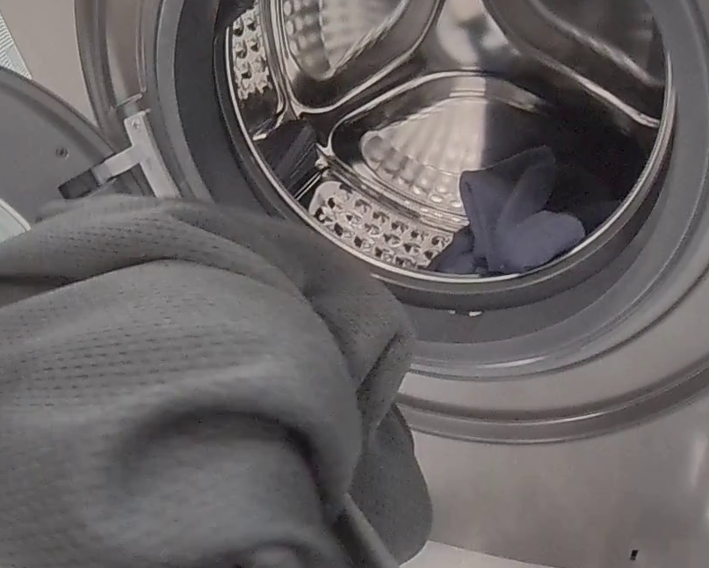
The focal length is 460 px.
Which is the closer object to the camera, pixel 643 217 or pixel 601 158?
pixel 643 217

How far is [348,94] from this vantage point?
53.0cm

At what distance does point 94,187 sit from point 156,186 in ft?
0.180

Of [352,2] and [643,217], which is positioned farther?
[352,2]

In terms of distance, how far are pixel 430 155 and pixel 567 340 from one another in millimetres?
334

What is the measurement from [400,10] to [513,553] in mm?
564

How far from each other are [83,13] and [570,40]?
0.432m

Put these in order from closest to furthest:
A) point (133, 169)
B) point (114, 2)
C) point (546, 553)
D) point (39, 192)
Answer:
point (114, 2) < point (39, 192) < point (133, 169) < point (546, 553)

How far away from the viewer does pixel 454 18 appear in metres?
0.416

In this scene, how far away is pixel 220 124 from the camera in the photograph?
0.319m

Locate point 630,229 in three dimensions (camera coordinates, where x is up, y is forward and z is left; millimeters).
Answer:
(26, 259, -165)

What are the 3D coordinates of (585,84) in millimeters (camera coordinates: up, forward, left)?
(186, 419, -240)

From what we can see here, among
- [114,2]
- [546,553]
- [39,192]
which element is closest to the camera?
[114,2]

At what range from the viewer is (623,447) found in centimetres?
29.3

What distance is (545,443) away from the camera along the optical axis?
323 mm

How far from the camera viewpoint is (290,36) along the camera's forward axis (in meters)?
0.506

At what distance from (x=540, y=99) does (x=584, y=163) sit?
0.266 feet

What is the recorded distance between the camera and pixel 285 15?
1.600ft

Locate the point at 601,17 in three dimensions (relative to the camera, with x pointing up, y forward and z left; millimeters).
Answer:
(237, 374, -249)

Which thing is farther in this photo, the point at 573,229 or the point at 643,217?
the point at 573,229

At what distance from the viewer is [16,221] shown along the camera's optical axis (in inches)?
10.29

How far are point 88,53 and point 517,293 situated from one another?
1.165 ft

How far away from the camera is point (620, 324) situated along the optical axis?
0.238 m
